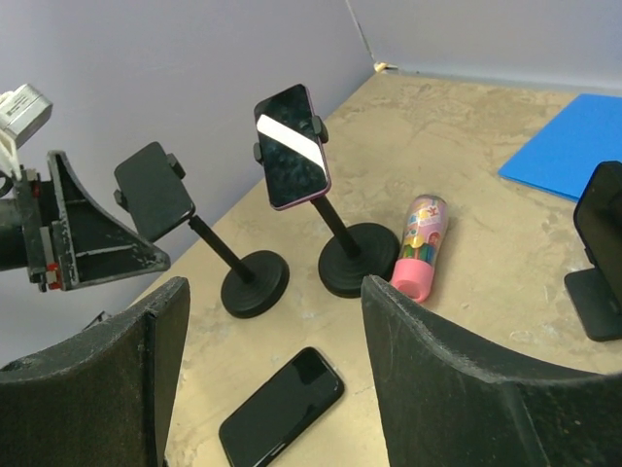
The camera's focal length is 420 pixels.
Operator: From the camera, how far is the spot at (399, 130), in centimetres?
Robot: 70.3 cm
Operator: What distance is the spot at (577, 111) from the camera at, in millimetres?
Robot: 552 mm
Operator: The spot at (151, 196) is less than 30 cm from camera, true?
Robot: no
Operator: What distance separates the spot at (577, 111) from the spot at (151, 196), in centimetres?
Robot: 53.6 cm
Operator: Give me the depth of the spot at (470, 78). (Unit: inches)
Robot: 28.5 in
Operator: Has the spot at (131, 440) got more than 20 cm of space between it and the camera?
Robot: no
